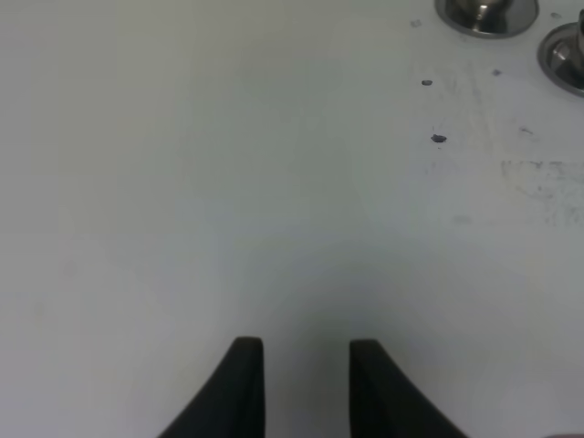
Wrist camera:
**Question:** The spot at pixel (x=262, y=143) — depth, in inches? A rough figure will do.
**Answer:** approx. 17 inches

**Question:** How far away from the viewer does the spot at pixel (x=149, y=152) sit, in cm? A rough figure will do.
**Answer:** approx. 43 centimetres

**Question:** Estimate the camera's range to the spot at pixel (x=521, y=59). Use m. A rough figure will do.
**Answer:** approx. 0.50 metres

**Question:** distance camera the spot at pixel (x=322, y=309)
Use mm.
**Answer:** approx. 364 millimetres

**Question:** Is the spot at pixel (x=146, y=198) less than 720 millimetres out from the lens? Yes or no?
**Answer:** yes

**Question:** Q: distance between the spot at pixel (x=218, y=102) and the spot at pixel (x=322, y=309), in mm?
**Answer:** approx. 203 millimetres

